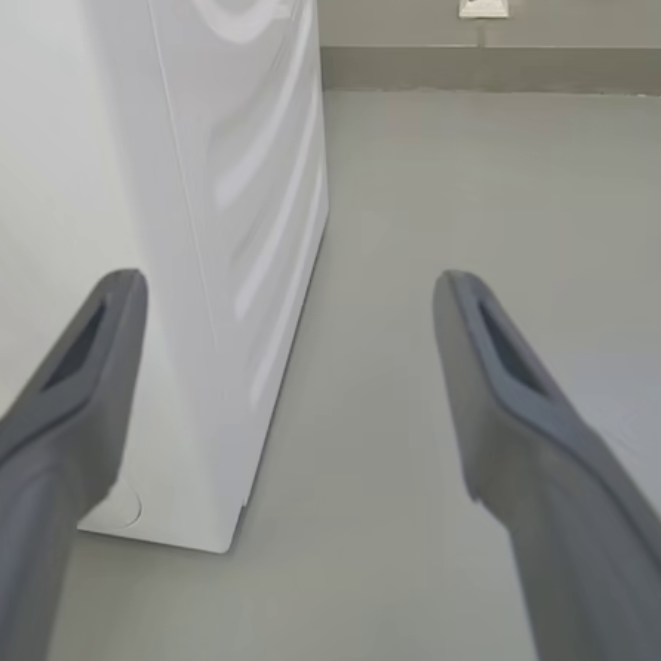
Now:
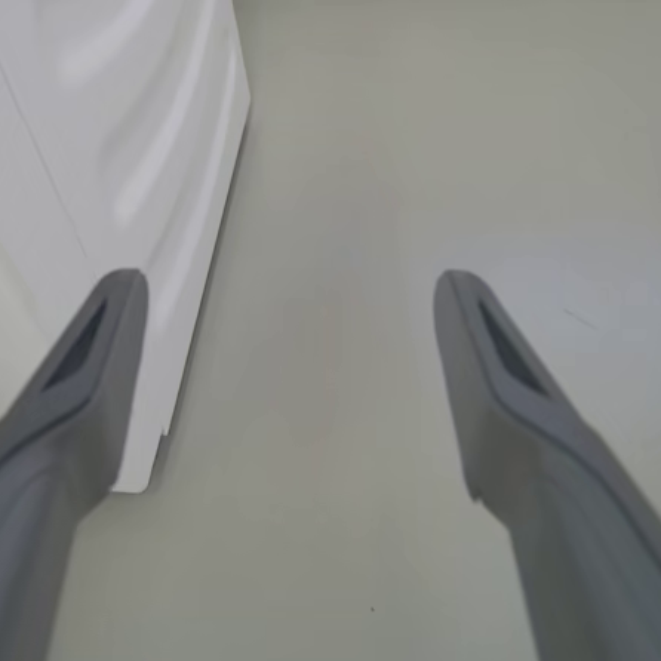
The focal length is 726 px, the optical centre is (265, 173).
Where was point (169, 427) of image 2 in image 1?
[247, 499]
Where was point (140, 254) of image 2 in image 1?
[245, 345]
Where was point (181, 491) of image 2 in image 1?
[255, 558]
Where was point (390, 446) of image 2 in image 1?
[443, 539]
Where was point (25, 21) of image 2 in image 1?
[200, 159]
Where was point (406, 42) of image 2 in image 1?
[471, 172]
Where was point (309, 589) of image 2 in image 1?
[366, 657]
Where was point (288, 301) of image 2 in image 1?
[355, 399]
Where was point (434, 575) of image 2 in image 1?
[477, 657]
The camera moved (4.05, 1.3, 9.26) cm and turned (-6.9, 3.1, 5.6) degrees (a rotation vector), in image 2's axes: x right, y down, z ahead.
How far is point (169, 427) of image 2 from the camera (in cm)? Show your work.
Match in image 1: (247, 499)
Lens distortion: small
Corrected for the turn = (247, 499) rotated by (6.9, -3.1, -5.6) degrees = (236, 401)
Shift in x = 236 − 169 = 67 px
Pixels from centre = 236 − 265 = -29 px
Depth = (focal length × move right − pixels from centre × move ahead) ÷ shift = (726 × 4.05 − (-29) × 9.26) ÷ 67 = (2940.3 − (-268.54)) ÷ 67 = 3208.84 ÷ 67 = 47.9 cm
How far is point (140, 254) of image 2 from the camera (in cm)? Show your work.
Match in image 1: (245, 345)
Lens distortion: small
Corrected for the turn = (245, 345) rotated by (6.9, -3.1, -5.6) degrees = (219, 258)
Shift in x = 219 − 140 = 79 px
Pixels from centre = 219 − 265 = -46 px
Depth = (focal length × move right − pixels from centre × move ahead) ÷ shift = (726 × 4.05 − (-46) × 9.26) ÷ 79 = (2940.3 − (-425.96)) ÷ 79 = 3366.26 ÷ 79 = 42.6 cm
